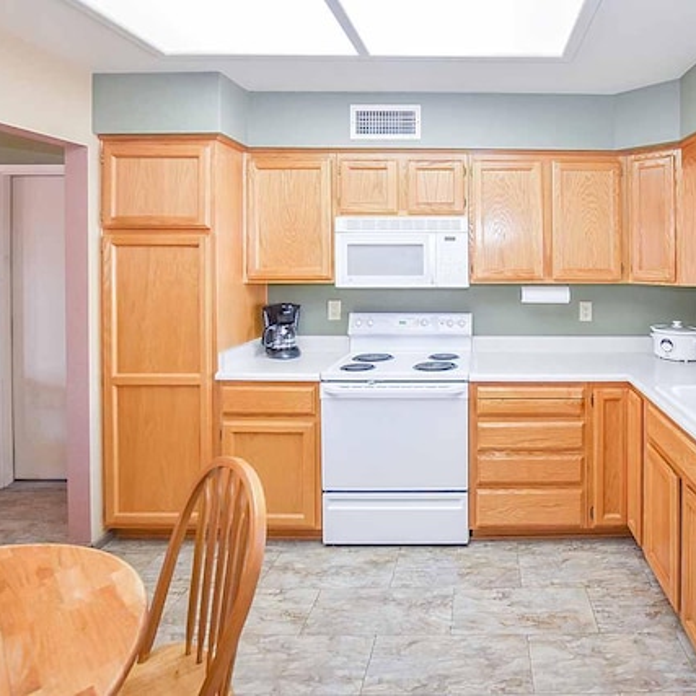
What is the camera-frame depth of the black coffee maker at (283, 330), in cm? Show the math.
Opposite edges: (280, 303), (280, 358)
Real span across the line of sight ~ 30.7 cm
Apparent span = 358 - 303 = 55 px
Focal length ~ 710 px
Depth = focal length * real span / apparent span = 710 * 30.7 / 55 = 396.3 cm
